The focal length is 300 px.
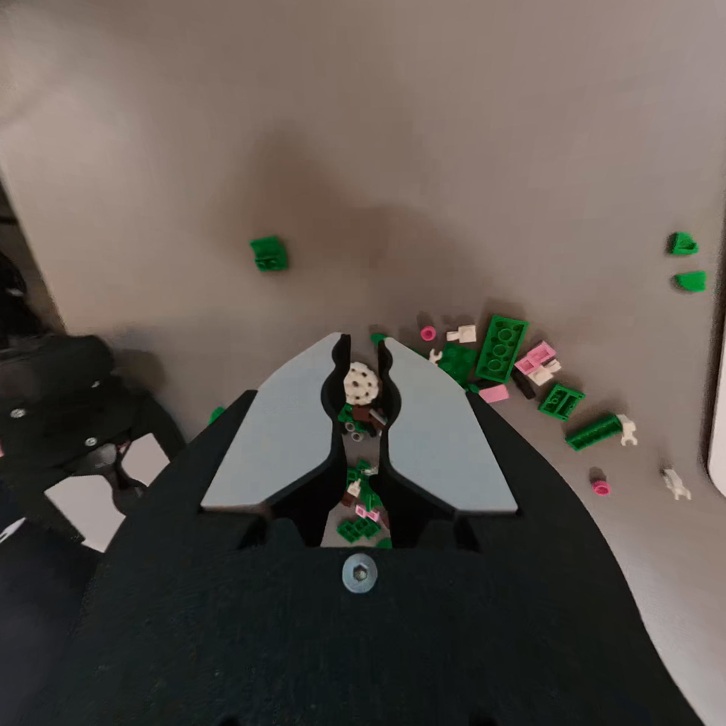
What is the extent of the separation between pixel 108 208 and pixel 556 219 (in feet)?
0.86

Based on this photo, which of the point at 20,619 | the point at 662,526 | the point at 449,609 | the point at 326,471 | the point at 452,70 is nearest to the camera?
the point at 449,609

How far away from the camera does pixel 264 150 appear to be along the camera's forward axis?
0.511ft

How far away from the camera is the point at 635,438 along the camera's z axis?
14.7 cm

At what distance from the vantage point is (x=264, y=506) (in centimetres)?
6.3

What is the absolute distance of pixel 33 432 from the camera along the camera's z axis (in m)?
0.20

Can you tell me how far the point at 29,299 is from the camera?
139.5cm

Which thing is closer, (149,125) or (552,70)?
(552,70)

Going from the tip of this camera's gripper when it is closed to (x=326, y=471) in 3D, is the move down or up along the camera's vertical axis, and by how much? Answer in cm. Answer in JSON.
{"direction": "down", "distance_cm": 3.5}

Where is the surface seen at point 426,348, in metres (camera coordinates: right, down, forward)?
(0.034, -0.008, 0.165)

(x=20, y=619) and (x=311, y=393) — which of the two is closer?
(x=311, y=393)

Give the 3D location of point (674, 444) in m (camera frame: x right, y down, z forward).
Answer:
(0.146, 0.038, 0.143)

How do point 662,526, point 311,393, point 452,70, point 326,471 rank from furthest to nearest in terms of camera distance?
point 662,526, point 452,70, point 311,393, point 326,471

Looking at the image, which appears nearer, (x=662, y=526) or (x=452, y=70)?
(x=452, y=70)

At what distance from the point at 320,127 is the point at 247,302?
10.2cm

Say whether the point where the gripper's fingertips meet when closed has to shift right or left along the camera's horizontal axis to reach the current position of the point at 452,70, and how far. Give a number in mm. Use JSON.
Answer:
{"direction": "right", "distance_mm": 35}

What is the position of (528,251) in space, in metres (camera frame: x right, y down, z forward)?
(0.073, -0.049, 0.134)

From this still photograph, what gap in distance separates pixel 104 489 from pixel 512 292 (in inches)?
11.17

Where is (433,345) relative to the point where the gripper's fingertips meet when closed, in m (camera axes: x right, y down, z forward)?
(0.037, 0.000, 0.020)

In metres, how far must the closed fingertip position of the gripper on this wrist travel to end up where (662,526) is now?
0.18

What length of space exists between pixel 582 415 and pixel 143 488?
0.30 metres

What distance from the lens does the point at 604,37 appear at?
10.5cm

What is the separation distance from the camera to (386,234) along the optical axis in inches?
5.94

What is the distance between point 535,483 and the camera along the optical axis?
68mm

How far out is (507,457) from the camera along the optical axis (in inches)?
2.90

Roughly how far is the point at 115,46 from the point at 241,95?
0.266 ft

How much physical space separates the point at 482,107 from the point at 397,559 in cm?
15.9
